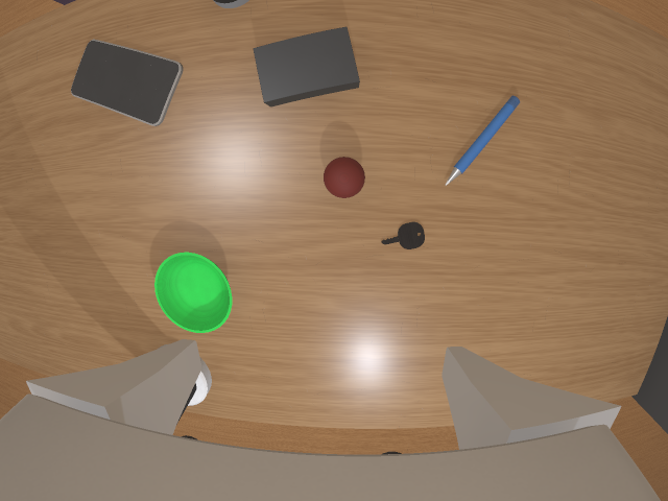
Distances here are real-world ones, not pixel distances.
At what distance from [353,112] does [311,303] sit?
8.22 inches

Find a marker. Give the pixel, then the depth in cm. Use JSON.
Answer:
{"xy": [483, 138], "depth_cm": 31.6}

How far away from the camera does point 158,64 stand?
307mm

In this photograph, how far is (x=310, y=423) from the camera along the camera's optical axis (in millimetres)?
428

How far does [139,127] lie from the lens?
334 millimetres

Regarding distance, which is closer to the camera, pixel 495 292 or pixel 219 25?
pixel 219 25

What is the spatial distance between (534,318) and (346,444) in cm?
152.1

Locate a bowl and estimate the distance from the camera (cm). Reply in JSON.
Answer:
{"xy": [193, 292], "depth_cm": 37.9}

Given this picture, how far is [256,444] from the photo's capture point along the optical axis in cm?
161.0

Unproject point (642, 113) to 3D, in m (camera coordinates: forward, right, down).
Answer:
(0.301, 0.407, -0.181)

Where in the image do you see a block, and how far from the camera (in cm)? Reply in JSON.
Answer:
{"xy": [306, 67], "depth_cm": 28.7}

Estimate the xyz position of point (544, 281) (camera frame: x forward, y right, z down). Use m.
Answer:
(0.365, 0.255, 0.037)

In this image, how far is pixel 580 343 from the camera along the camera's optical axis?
0.388 meters

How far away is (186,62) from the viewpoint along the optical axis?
0.314m

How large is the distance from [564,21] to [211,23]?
40.7cm

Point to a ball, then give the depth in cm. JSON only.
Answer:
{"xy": [343, 177], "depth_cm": 30.5}

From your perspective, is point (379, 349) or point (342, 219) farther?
point (379, 349)

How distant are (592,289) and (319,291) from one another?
35.7 centimetres

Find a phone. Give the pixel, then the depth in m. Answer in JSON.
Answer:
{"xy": [126, 80], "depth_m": 0.311}

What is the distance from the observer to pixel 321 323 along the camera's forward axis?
0.387 metres

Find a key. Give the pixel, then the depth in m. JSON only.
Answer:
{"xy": [408, 236], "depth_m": 0.354}

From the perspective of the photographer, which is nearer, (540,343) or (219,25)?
(219,25)

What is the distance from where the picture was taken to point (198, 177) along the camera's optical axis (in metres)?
0.348
